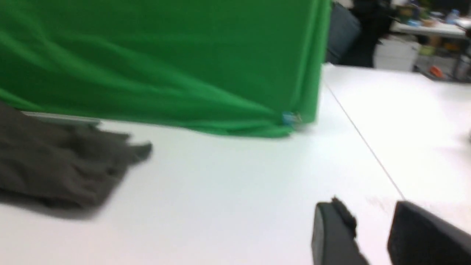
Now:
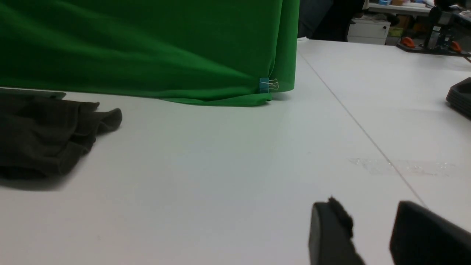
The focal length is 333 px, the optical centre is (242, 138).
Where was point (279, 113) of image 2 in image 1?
[300, 147]
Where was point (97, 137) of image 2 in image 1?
[129, 168]
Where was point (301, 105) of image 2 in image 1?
[323, 139]
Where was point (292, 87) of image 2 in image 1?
[314, 119]
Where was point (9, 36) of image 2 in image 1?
[54, 70]
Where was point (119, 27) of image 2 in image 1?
[154, 63]
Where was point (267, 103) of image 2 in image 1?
[289, 134]
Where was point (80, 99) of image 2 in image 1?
[116, 130]
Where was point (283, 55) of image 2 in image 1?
[306, 91]
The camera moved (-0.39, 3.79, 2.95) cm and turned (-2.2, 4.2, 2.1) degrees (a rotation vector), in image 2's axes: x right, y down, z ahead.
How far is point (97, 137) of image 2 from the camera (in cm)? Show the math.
Same point in image 1: (129, 168)
Lens distortion: small
Without the rotation = (129, 168) rotated by (2.2, -4.2, -2.1) degrees = (102, 160)
Parallax in y = 160 - 137 = 23 px
Pixels from centre = 160 - 138 = 22 px
Depth = (focal length × move down - pixels from centre × move ahead) / parallax = (333 × 3.79 - 22 × 2.95) / 23 = (1262.07 - 64.9) / 23 = 1197.17 / 23 = 52.1 cm
